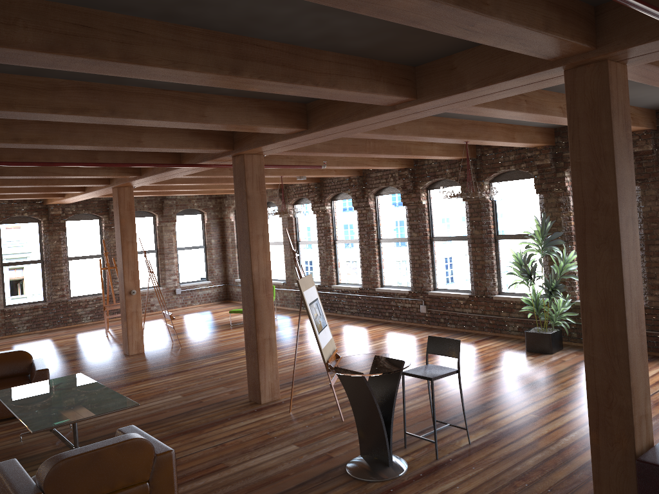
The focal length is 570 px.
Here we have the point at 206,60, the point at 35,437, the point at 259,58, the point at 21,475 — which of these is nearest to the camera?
the point at 206,60

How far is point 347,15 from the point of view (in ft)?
11.1

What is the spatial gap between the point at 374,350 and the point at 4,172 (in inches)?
242

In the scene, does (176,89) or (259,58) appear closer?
(259,58)

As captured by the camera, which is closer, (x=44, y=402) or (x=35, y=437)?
(x=44, y=402)

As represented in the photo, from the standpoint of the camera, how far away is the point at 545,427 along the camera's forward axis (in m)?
5.63

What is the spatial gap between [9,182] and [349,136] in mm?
6121

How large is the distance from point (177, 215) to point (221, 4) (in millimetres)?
13914

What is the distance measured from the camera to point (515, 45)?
3307 mm

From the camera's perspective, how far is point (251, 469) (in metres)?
5.13

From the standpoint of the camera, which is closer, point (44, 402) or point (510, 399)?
point (44, 402)

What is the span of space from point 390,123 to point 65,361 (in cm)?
798

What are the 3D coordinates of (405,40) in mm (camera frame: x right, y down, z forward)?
(523, -1244, 3943)

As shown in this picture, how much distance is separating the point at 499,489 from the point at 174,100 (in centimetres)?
412

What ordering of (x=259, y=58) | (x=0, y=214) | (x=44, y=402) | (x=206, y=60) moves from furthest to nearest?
(x=0, y=214)
(x=44, y=402)
(x=259, y=58)
(x=206, y=60)

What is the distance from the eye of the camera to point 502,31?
303 centimetres

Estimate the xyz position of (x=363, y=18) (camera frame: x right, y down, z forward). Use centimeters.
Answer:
(21, -122, 345)

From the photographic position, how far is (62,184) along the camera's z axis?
32.1ft

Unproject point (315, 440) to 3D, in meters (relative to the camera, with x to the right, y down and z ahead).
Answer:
(-0.14, 2.20, 5.70)

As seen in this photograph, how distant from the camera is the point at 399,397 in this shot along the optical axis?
6.90 meters

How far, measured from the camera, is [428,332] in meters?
10.6

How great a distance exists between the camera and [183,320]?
14069mm

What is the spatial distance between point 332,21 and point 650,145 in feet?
19.7
